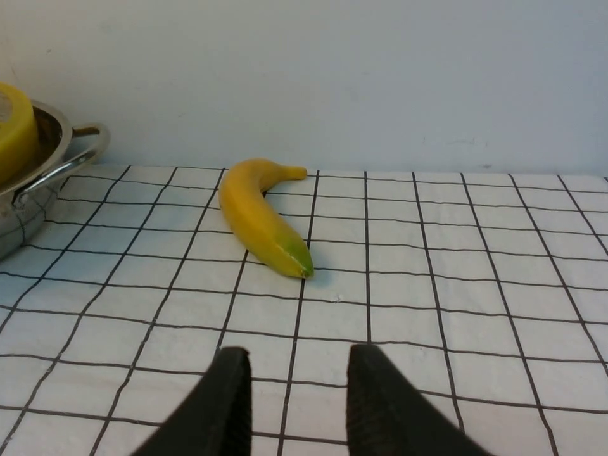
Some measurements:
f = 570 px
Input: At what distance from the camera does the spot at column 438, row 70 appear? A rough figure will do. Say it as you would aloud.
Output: five hundred twenty-five millimetres
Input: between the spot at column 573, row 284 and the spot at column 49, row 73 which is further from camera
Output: the spot at column 49, row 73
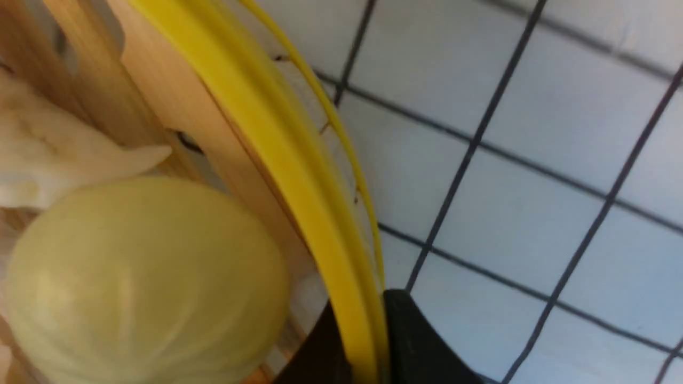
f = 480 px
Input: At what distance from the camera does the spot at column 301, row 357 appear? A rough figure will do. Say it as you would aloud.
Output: eighty-five millimetres
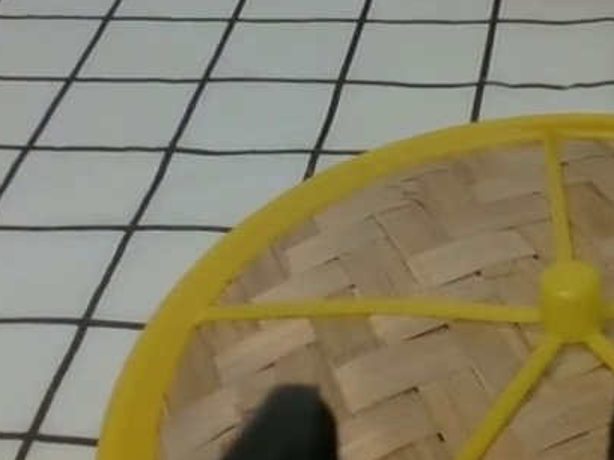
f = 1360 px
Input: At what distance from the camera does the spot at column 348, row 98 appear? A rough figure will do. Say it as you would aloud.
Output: four hundred forty-six millimetres
